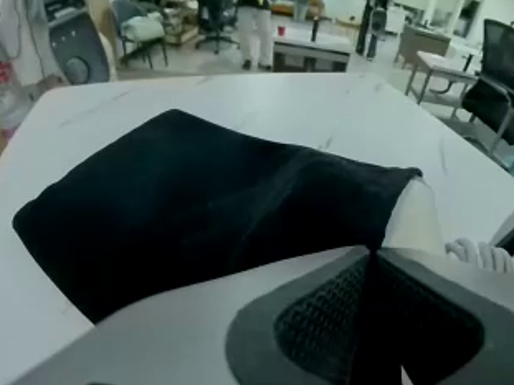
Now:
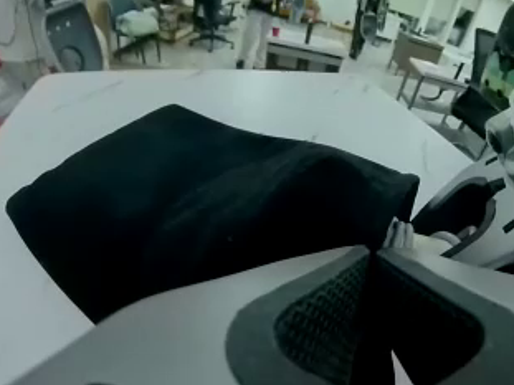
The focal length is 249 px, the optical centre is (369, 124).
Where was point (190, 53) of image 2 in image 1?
[197, 56]
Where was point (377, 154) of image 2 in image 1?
[391, 155]
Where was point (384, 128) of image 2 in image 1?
[396, 126]
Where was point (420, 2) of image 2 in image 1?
out of view
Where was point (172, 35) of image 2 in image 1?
[178, 38]
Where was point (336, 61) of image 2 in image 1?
[343, 58]
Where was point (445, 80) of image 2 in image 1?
[454, 72]
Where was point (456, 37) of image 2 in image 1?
[463, 27]
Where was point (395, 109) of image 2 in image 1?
[406, 106]
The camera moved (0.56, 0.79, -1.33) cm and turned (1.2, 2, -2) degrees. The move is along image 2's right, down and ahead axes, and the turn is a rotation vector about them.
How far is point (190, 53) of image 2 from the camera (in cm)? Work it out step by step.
Match in image 1: (197, 56)
Lens distortion: too large to triangulate
Depth ≈ 276.7 cm
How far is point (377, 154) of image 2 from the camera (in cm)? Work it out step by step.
Match in image 1: (391, 155)
Lens distortion: small
Corrected for the turn = (391, 155) rotated by (-1.2, -2, 2) degrees = (381, 161)
Parallax in y = 161 − 154 = 7 px, too small to triangulate
Depth ≈ 36.6 cm
